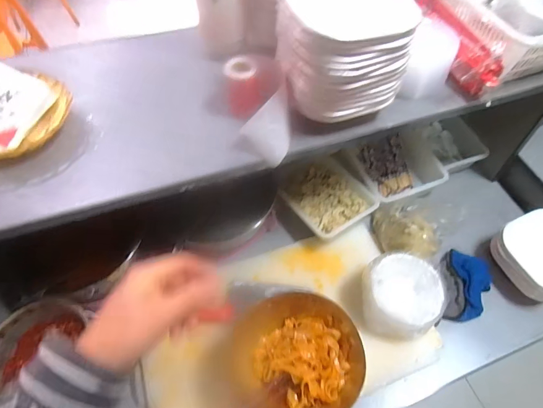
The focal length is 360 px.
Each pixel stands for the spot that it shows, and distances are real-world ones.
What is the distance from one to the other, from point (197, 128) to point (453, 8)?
0.58 metres

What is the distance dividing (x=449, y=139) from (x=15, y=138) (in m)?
0.97

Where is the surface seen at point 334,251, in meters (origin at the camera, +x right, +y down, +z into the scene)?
(0.144, 0.108, 0.807)

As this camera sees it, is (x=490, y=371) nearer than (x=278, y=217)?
No

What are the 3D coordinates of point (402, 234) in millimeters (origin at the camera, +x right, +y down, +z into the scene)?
(286, 66, 763)

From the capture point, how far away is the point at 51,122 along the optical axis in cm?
58.9

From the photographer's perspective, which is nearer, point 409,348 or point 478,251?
point 409,348

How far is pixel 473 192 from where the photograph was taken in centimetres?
93.5

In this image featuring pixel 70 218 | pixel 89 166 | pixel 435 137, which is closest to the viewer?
pixel 70 218

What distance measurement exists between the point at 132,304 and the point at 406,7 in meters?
0.50

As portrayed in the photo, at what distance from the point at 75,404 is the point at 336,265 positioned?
0.59 meters

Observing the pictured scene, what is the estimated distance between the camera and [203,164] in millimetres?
880

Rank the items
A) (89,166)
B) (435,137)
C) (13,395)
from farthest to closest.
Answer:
(435,137)
(89,166)
(13,395)

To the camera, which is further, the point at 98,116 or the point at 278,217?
the point at 278,217

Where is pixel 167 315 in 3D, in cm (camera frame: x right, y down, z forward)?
(-9.1, 10.0, 33.3)

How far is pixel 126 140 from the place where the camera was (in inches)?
31.76

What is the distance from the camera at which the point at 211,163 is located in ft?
2.88

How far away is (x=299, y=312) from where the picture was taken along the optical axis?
659 mm

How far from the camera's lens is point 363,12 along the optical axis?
48.7 cm

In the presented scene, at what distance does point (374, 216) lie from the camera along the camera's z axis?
870 millimetres

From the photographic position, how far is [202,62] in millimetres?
795

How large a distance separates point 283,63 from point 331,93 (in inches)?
3.64

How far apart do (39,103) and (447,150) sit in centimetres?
93.0
